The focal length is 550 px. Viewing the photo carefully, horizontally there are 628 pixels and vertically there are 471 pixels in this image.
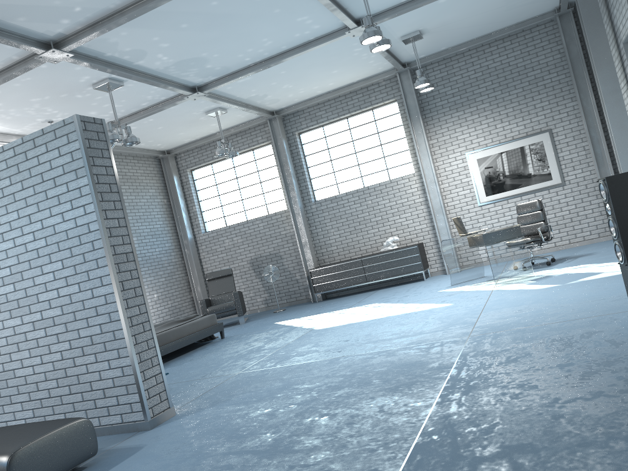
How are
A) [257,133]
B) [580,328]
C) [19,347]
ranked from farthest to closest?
[257,133] → [19,347] → [580,328]

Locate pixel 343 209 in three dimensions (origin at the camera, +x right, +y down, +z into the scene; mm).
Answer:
(595, -526, 11238)

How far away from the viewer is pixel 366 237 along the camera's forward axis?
36.4ft

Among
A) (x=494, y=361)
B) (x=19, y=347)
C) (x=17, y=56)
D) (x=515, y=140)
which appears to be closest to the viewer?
(x=494, y=361)

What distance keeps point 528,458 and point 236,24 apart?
612cm

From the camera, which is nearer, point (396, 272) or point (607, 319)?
point (607, 319)

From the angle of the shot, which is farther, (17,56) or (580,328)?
(17,56)

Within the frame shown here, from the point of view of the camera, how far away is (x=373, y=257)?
10.5 meters

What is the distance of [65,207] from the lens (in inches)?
173

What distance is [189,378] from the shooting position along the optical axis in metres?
6.03

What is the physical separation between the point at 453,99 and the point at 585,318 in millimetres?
6715

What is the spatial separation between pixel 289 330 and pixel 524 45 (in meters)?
6.46

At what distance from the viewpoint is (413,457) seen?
2551mm

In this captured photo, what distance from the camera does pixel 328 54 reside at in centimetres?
882

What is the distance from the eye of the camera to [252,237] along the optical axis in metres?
12.1

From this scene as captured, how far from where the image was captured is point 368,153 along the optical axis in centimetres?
1115

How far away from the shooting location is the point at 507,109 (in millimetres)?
9927

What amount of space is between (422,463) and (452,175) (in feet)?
27.8

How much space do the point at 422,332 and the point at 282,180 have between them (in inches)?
257

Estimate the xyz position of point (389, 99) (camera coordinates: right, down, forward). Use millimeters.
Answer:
(1461, -2627, 10719)

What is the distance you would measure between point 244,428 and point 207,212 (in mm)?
9418

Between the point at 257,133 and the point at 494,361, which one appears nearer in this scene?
the point at 494,361

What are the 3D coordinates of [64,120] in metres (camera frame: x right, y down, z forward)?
(-1.95, -0.90, 4.34)
